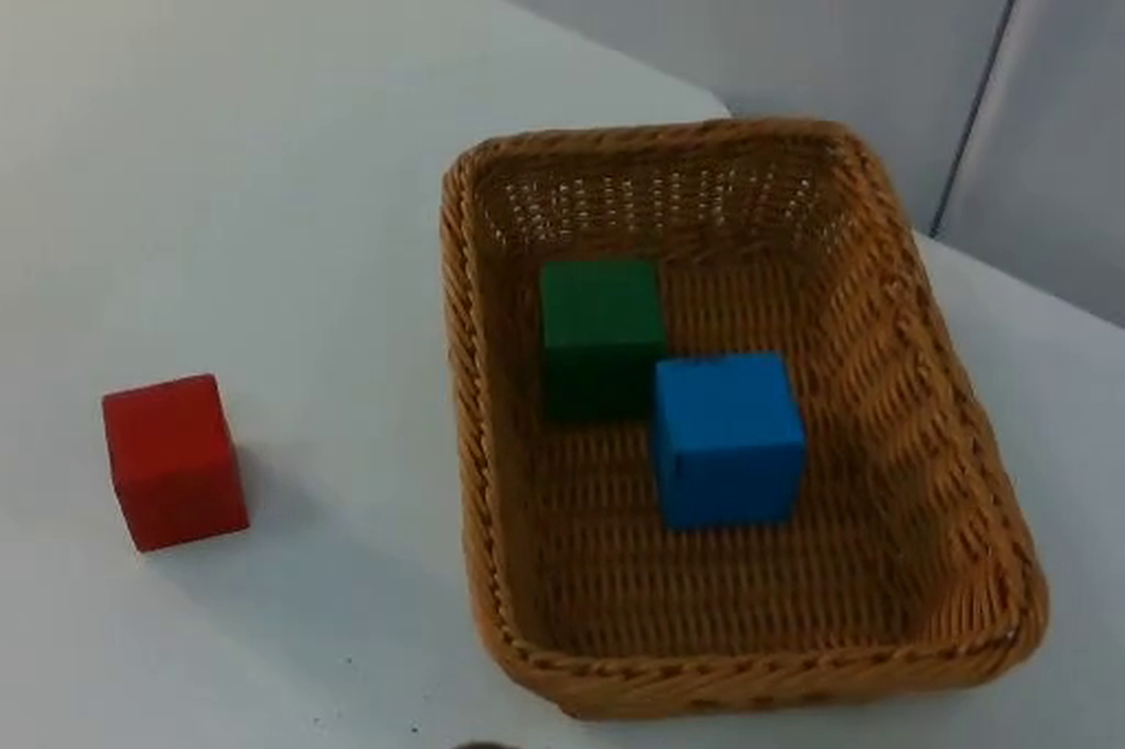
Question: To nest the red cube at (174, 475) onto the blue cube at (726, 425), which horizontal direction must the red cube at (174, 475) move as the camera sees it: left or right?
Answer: right

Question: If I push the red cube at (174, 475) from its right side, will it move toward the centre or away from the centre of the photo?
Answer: away from the centre

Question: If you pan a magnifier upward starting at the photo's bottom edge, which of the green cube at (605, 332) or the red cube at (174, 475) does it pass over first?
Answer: the red cube

